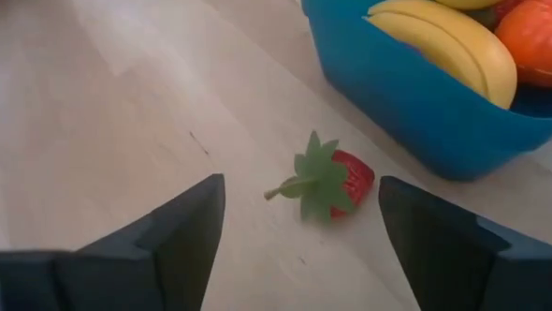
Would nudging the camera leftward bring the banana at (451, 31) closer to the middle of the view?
no

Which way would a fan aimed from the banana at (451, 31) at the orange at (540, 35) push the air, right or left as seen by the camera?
right

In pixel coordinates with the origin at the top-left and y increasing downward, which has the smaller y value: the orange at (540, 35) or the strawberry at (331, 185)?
the orange

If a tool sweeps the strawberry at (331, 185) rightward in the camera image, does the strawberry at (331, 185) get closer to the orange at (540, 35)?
yes

